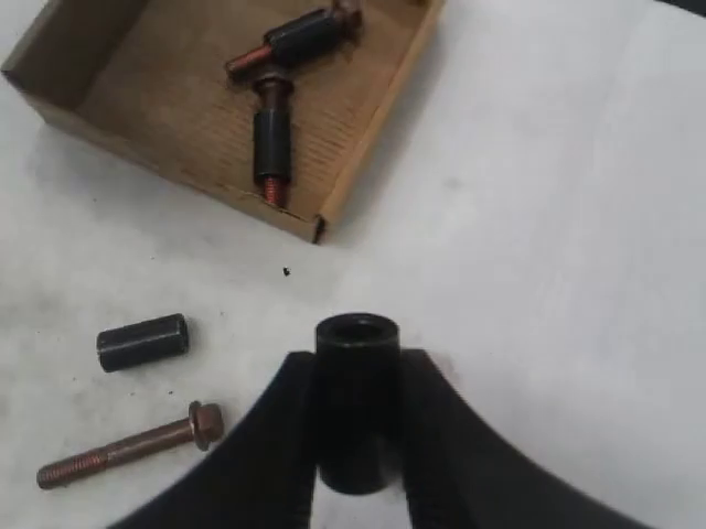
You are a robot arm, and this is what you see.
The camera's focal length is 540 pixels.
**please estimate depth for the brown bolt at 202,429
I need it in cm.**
approximately 22.1 centimeters

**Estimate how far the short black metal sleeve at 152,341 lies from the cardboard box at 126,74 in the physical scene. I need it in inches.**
approximately 5.4 inches

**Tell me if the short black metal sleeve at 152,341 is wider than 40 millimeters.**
nope

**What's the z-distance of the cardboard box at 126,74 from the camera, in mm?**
approximately 275 millimeters

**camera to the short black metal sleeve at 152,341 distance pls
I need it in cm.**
approximately 22.7 centimeters

